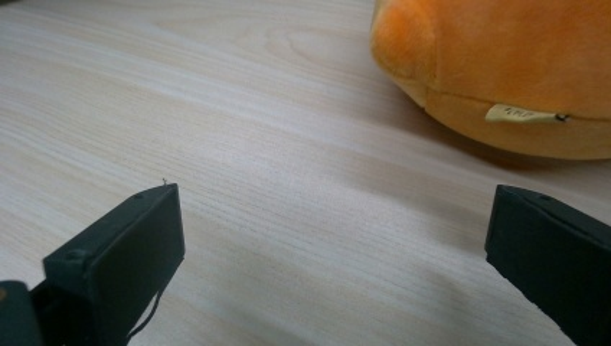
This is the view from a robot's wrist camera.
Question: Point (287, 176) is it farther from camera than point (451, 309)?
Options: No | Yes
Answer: Yes

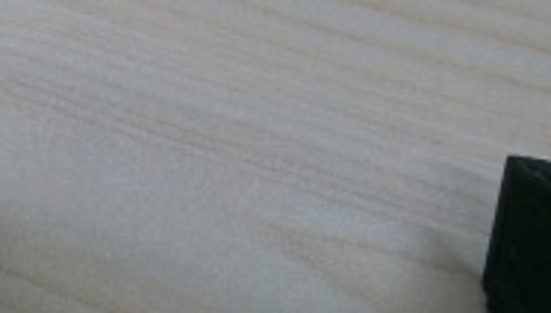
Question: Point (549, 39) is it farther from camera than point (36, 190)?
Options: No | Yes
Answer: Yes

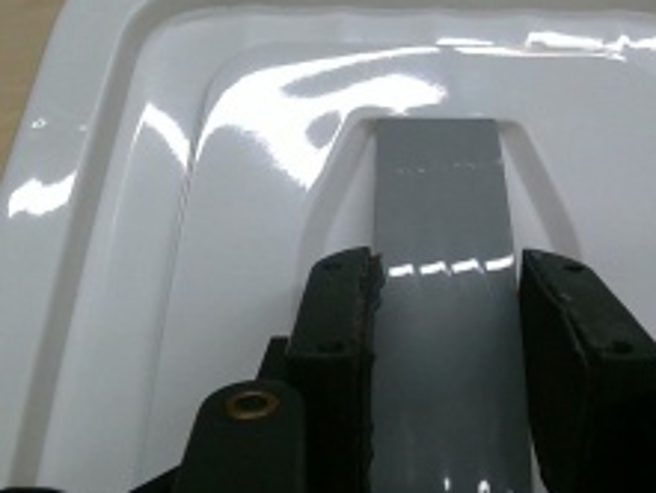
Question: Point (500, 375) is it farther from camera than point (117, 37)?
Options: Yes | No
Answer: No

